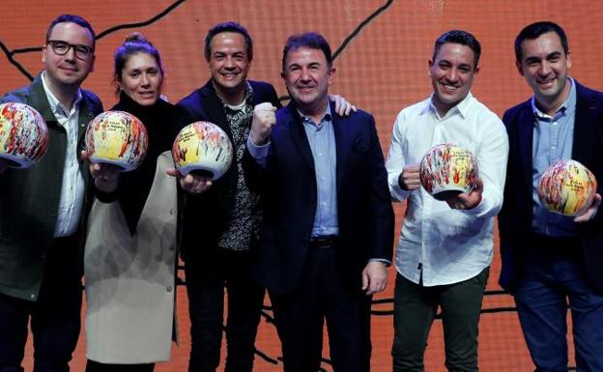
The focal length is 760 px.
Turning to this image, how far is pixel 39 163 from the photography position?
2.43 m

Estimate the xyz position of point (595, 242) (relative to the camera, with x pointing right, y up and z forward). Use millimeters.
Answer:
(963, -183, 2500)

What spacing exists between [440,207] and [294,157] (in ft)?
1.75

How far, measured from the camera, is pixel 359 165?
2490mm

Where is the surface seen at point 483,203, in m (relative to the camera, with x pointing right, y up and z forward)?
(0.57, -0.05, 2.39)

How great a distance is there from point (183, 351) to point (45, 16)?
1739mm

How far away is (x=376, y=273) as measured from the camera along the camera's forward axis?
8.10 ft

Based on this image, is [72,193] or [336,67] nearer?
[72,193]

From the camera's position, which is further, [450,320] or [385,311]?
[385,311]

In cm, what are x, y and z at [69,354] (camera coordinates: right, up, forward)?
(-78, -56, 255)

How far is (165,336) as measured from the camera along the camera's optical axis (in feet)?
8.65

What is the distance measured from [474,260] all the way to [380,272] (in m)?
0.33

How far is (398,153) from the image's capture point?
2693mm

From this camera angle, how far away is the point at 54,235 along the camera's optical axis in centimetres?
247

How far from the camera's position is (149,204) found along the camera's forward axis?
2598 millimetres

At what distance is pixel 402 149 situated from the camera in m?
2.69

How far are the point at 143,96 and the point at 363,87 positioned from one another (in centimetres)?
141

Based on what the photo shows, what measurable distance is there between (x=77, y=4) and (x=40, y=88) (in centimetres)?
132

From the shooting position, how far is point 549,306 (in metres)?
2.55

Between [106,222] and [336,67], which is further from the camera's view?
[336,67]

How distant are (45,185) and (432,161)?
1.22 m
